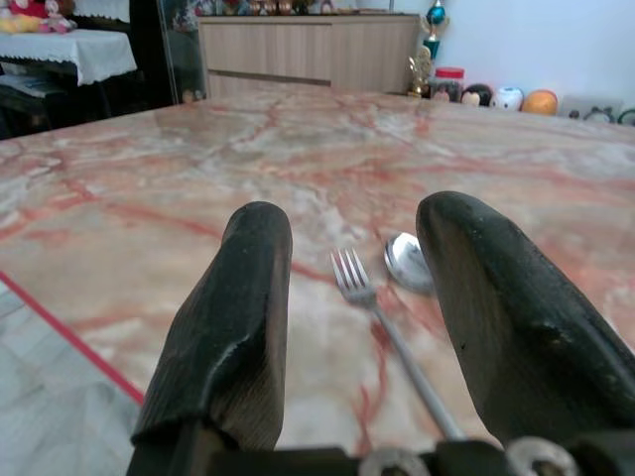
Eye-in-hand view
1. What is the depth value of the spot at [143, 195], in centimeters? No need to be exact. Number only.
45
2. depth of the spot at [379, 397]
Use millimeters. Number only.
221
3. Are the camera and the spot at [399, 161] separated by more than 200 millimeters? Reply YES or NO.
YES
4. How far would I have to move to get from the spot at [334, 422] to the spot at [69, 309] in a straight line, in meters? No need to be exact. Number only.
0.21
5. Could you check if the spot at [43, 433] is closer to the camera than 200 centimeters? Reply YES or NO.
YES
